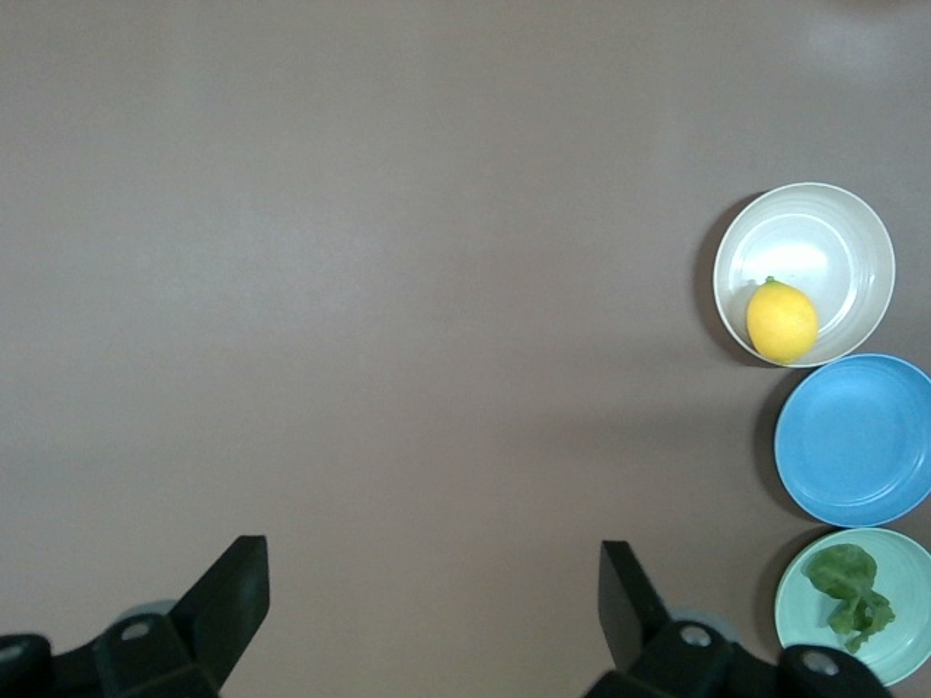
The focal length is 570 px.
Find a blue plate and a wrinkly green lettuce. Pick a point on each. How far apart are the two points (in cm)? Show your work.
Blue plate: at (854, 422), depth ≈ 63.8 cm
Wrinkly green lettuce: at (841, 570), depth ≈ 64.2 cm
Gap across the image ≈ 17.2 cm
Depth gap = 64.2 − 63.8 = 0.4 cm
Distance = √(gap across the image² + depth gap²) = √(17.2² + 0.4²) = 17.2 cm
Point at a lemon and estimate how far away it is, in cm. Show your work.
Location: (780, 311)
Edges: (764, 357), (798, 289)
Size in the image = √((798 − 764)² + (357 − 289)²) = 76 px
True size ≈ 7.7 cm
Distance = focal length × true size ÷ size in the image = 570 × 7.7 ÷ 76 = 57.8 cm
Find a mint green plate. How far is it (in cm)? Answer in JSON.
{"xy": [896, 650], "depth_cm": 66.5}
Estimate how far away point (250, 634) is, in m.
0.139
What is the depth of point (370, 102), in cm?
59.7
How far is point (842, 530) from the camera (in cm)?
65.7
